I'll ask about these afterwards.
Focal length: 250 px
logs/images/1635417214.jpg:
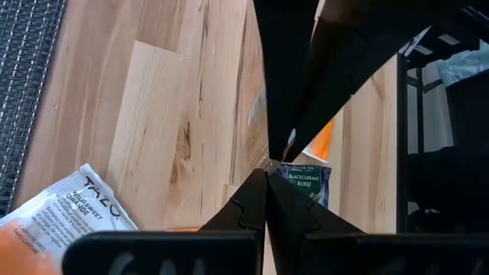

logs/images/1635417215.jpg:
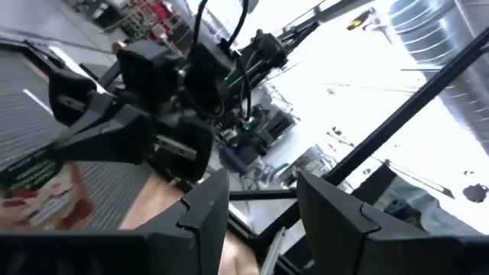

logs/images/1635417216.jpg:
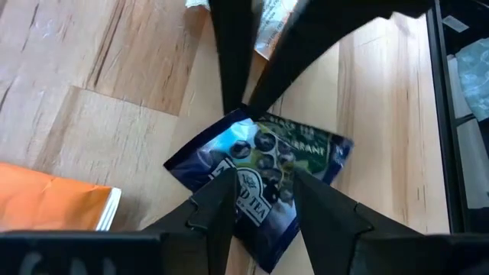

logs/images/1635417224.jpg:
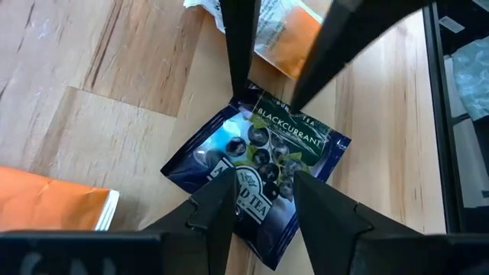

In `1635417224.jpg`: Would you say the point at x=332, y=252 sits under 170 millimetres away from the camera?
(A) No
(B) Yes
(B)
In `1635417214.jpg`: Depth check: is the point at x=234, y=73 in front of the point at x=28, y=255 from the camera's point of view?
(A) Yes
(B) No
(B)
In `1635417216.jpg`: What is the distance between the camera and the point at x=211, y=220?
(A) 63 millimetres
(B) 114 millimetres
(A)
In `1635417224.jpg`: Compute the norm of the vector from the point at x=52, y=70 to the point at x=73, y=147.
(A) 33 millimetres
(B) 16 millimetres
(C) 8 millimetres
(A)
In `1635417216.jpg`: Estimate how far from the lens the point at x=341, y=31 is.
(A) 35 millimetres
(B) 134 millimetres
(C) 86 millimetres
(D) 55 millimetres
(C)
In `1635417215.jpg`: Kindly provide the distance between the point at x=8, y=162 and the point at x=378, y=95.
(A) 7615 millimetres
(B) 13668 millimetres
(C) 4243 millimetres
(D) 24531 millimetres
(C)
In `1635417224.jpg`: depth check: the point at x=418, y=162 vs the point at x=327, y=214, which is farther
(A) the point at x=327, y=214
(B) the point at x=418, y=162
(B)
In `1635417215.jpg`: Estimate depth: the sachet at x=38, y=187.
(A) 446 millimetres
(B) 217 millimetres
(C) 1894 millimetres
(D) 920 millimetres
(B)
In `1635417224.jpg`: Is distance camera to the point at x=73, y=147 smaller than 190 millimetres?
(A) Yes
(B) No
(A)
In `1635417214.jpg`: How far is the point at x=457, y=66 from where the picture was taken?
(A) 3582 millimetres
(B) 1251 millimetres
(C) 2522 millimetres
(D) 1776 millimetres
(D)
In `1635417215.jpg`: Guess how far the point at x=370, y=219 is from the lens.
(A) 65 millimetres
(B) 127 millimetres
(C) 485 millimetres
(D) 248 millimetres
(A)
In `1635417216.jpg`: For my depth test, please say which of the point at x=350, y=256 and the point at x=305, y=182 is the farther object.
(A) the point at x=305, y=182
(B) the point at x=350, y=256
(A)
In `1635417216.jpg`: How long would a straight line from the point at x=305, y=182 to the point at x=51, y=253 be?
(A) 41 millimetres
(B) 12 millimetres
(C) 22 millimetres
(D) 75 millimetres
(D)
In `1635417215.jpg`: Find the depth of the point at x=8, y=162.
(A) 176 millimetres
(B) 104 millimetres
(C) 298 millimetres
(C)
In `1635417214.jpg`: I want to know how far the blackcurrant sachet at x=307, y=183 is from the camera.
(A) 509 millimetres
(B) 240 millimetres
(B)
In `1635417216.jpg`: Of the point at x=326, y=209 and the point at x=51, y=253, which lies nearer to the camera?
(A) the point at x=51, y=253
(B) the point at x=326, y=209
(A)
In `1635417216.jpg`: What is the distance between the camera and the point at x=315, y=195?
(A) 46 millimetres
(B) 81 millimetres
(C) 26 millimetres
(B)
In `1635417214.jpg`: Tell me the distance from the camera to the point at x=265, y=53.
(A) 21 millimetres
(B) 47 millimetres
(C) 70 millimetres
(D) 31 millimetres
(C)
